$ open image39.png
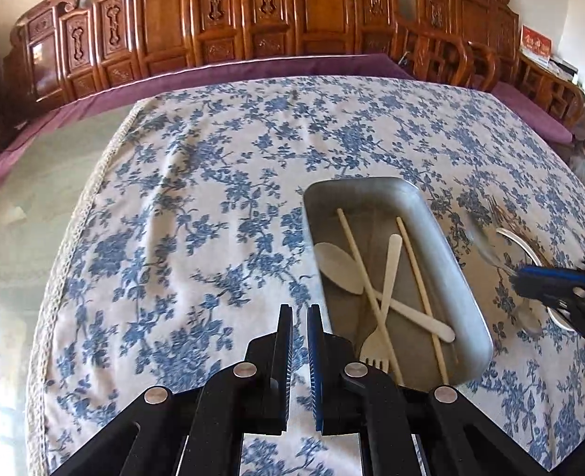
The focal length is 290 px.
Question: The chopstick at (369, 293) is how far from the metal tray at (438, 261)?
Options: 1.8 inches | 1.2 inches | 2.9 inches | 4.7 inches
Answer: 2.9 inches

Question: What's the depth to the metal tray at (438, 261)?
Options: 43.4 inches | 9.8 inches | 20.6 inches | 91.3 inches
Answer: 9.8 inches

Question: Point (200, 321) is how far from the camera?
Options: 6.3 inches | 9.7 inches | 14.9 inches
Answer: 9.7 inches

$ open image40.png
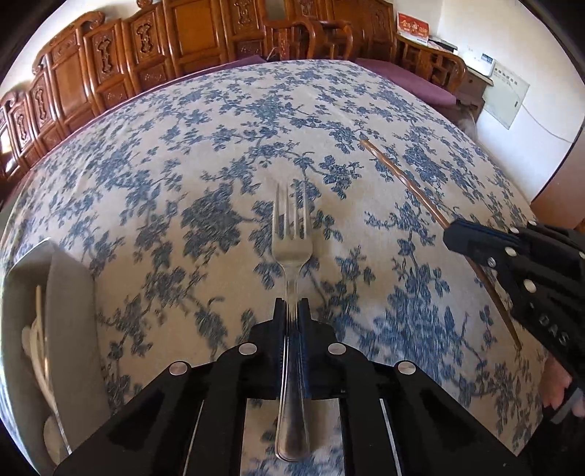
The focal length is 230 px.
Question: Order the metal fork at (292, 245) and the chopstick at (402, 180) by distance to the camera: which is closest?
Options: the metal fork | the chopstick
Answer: the metal fork

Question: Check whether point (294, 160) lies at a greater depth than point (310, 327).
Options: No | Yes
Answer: Yes

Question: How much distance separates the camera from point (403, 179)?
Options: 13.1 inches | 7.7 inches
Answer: 7.7 inches

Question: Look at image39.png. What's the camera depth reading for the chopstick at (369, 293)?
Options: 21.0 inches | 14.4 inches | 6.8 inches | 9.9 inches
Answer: 9.9 inches

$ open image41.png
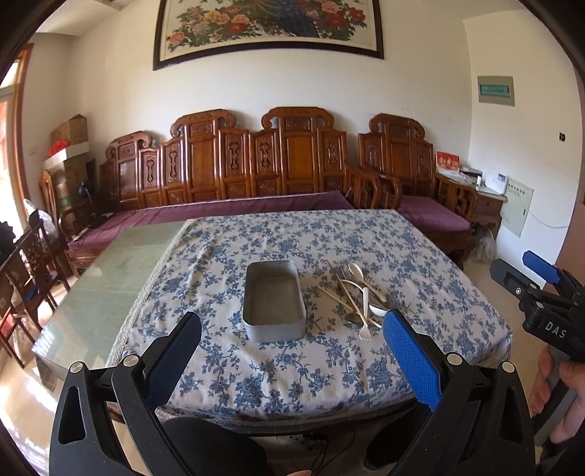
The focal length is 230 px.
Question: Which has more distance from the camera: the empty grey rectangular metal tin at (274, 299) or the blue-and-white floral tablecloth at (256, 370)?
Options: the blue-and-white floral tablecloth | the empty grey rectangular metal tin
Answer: the empty grey rectangular metal tin

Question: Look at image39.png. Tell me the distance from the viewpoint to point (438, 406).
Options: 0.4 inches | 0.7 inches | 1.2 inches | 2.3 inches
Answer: 2.3 inches

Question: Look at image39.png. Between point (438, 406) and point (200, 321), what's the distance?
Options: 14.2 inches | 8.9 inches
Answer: 8.9 inches

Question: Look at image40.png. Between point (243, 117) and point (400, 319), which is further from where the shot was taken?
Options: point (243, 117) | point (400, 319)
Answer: point (243, 117)

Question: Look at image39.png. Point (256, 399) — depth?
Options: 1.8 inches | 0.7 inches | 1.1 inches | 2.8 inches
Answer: 2.8 inches

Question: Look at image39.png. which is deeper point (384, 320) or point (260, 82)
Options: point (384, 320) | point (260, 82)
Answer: point (260, 82)

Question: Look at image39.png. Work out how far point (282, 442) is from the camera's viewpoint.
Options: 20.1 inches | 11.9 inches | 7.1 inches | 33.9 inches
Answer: 7.1 inches

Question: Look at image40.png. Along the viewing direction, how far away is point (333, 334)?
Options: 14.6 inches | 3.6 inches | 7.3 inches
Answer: 3.6 inches

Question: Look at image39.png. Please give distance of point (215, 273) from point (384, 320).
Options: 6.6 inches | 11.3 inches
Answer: 6.6 inches

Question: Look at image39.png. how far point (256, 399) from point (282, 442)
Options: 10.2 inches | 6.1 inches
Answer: 6.1 inches

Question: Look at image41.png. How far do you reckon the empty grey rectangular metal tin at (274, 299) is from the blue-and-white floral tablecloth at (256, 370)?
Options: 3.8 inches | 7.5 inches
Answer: 7.5 inches

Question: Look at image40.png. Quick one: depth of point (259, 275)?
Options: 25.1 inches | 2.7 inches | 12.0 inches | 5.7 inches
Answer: 5.7 inches

